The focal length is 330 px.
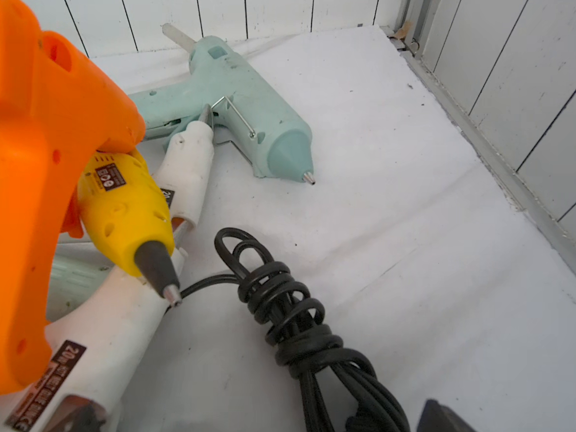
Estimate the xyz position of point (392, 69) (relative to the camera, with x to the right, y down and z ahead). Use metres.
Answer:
(0.102, -0.135, 0.346)

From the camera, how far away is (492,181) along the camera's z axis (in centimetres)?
25.2

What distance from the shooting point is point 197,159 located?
21.4cm

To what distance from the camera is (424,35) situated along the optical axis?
15.89 inches

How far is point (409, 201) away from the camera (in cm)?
23.2

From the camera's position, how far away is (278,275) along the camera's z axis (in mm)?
160

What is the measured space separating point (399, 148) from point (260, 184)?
11.5 cm

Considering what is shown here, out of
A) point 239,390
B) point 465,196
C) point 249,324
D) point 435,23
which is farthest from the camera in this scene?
point 435,23

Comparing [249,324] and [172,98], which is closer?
[249,324]

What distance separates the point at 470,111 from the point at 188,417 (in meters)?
0.361

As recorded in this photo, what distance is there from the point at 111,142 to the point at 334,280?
0.131m

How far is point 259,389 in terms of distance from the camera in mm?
152

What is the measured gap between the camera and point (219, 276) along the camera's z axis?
18.4 centimetres

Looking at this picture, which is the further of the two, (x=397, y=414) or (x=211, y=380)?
(x=211, y=380)

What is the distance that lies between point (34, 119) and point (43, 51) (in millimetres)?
20

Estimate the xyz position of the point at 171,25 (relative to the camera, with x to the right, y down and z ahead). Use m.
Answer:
(-0.129, -0.194, 0.363)

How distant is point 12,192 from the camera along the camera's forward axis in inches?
3.67

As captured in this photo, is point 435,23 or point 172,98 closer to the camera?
point 172,98

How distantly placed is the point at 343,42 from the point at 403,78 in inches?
3.39

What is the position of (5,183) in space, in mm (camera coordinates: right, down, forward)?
(-85, -9, 93)

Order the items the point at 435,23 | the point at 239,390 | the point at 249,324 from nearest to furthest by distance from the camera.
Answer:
1. the point at 239,390
2. the point at 249,324
3. the point at 435,23

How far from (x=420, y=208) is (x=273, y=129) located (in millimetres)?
110

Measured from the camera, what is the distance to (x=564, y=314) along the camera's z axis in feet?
0.610
